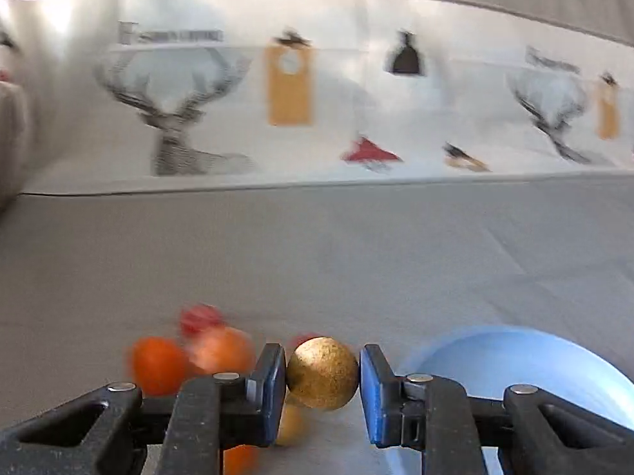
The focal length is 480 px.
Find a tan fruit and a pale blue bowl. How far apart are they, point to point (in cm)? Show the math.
Tan fruit: at (322, 372), depth ≈ 13.7 cm
Pale blue bowl: at (486, 361), depth ≈ 32.9 cm
Offset in the image plane ≈ 12.8 cm
Depth offset = 32.9 − 13.7 = 19.2 cm
Total distance = √(offset in the image plane² + depth offset²) = √(12.8² + 19.2²) = 23.1 cm
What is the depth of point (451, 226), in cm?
50.4
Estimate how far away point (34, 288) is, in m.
0.340
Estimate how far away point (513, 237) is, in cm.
50.1
